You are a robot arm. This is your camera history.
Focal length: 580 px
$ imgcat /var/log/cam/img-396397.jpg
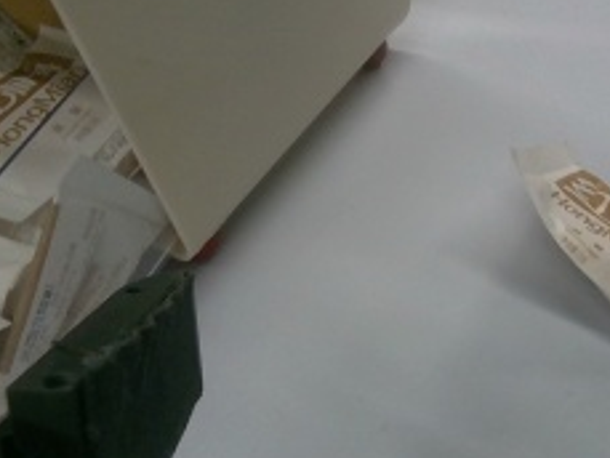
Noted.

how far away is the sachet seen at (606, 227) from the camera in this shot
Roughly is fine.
Looks like 17 centimetres.
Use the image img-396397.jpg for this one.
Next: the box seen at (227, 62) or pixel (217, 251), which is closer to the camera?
The box seen at (227, 62) is the nearer one.
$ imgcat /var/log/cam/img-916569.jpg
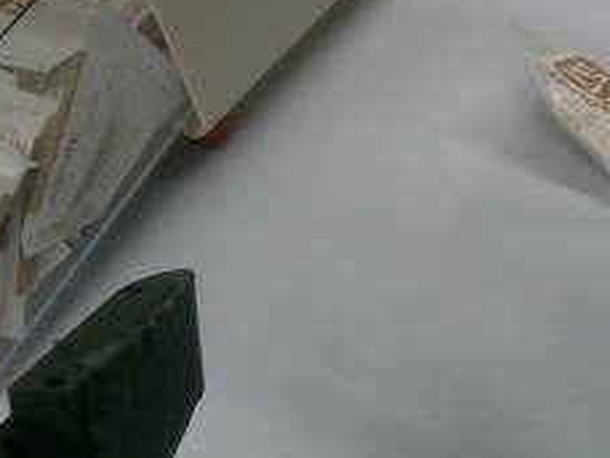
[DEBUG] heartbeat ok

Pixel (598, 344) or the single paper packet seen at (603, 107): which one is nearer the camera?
The nearer one is pixel (598, 344).
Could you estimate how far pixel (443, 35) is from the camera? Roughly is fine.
Looks like 24 centimetres.
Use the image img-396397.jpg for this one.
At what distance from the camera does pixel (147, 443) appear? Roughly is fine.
Looks like 8 centimetres.
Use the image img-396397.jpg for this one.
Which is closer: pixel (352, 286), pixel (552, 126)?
The nearer one is pixel (352, 286).
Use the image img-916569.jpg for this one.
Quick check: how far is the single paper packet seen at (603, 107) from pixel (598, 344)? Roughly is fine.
Approximately 8 centimetres.
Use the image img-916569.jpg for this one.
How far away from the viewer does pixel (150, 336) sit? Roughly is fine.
Pixel (150, 336) sits about 8 centimetres away.
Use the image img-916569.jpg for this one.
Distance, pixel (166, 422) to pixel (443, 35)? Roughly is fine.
That's roughly 20 centimetres.
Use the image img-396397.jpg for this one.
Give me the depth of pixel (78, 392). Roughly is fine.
The depth is 6 centimetres.
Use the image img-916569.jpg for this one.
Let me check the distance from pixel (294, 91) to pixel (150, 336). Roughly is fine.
It's about 17 centimetres.
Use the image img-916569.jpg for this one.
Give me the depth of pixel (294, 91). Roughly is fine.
23 centimetres.
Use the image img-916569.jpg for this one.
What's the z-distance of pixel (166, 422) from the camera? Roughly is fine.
It's 8 centimetres away.
